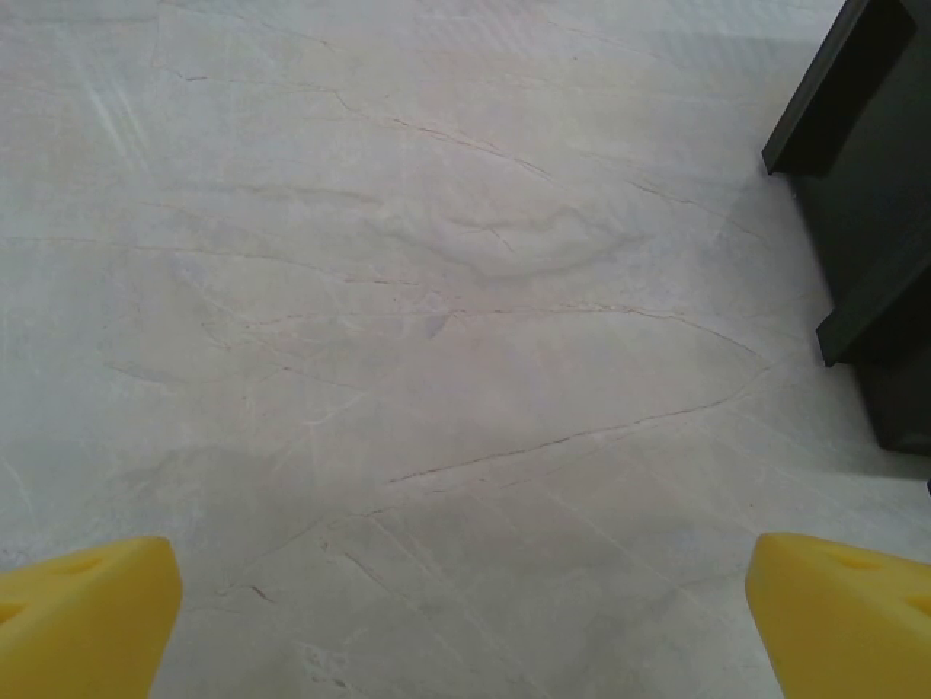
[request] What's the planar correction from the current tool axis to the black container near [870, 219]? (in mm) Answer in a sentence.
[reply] To line the gripper up with the black container near [870, 219] in its own frame, it should move 125 millimetres right and 33 millimetres up.
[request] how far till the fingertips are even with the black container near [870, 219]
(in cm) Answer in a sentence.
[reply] The gripper's remaining advance to be level with the black container near [870, 219] is 10.4 centimetres.
